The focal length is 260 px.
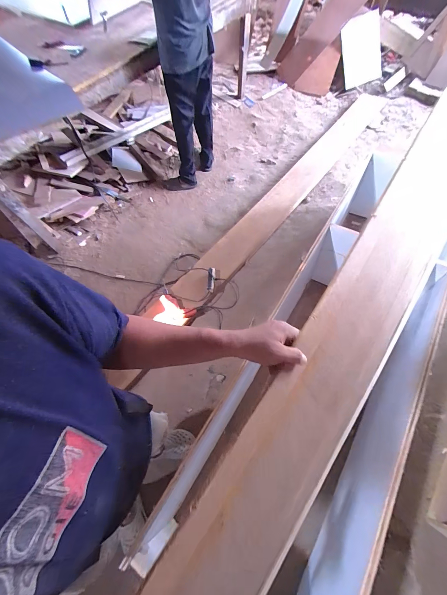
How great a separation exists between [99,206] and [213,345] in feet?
7.092

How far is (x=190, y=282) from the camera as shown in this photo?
1.784 metres

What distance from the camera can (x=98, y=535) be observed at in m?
0.377

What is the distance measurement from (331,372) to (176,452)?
1.037 meters

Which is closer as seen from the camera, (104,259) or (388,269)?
(388,269)

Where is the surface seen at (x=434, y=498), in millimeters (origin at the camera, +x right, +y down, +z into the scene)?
(953, 908, 1196)

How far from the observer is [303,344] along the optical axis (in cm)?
48.9

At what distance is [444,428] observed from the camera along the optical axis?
4.285 ft

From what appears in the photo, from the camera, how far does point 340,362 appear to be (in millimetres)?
625

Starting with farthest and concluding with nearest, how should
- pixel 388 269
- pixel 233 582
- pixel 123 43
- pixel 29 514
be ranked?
1. pixel 123 43
2. pixel 388 269
3. pixel 233 582
4. pixel 29 514

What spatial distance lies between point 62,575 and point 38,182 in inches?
105.13

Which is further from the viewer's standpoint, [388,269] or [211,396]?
[211,396]

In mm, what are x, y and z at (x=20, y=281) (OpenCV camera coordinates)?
(-178, -13, 230)

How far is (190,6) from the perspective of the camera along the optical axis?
1.546 metres

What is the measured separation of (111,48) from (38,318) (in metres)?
2.630

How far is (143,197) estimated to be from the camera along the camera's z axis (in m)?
2.406

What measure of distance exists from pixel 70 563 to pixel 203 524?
0.171 metres

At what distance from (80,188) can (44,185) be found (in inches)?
11.46

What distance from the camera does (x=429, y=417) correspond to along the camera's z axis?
1.355m

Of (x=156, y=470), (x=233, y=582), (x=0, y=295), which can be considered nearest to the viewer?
(x=0, y=295)

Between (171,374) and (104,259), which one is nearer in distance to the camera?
(171,374)

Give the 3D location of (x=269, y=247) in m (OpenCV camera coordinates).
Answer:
(0.337, -0.366, 1.934)

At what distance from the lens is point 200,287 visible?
175.4cm
